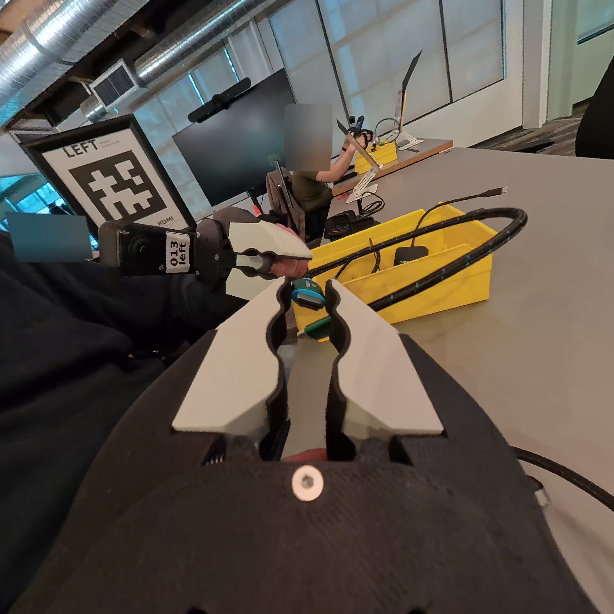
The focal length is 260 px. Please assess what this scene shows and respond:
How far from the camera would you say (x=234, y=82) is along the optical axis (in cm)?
401.8

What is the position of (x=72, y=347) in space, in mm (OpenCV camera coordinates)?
(-269, 47, 296)

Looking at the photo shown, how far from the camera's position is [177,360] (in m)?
0.082

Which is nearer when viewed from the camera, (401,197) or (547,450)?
(547,450)

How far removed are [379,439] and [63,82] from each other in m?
5.723

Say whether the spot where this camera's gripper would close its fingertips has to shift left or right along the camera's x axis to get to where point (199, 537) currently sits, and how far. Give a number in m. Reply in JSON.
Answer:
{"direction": "left", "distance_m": 0.018}

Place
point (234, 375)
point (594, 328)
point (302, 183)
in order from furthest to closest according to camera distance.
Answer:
1. point (302, 183)
2. point (594, 328)
3. point (234, 375)

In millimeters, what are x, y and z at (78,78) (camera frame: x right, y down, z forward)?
(-3158, -3158, 3565)

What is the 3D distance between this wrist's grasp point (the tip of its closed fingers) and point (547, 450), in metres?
0.243

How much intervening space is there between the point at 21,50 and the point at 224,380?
4421 millimetres

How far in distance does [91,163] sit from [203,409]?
841mm

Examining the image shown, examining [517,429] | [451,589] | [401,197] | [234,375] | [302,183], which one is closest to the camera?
[451,589]

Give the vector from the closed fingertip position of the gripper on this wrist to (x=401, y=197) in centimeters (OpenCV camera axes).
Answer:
(38.5, -43.0, 89.7)

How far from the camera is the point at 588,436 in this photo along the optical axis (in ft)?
0.682

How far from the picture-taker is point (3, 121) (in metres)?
3.150

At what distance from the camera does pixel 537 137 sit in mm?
3386

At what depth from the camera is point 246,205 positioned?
14.255 ft

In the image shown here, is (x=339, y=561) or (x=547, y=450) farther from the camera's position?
(x=547, y=450)

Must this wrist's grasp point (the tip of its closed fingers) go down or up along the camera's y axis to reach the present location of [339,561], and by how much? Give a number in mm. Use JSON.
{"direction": "down", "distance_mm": 55}

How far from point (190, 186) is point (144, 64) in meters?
1.662

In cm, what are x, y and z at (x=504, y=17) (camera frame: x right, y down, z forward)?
(264.2, -388.0, 345.2)

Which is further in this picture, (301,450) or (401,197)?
(401,197)

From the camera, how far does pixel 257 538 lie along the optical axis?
0.043 metres

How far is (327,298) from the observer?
0.125m

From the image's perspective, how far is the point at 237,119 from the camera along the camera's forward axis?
10.424 feet

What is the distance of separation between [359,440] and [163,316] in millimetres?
469

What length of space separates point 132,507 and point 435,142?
2.178m
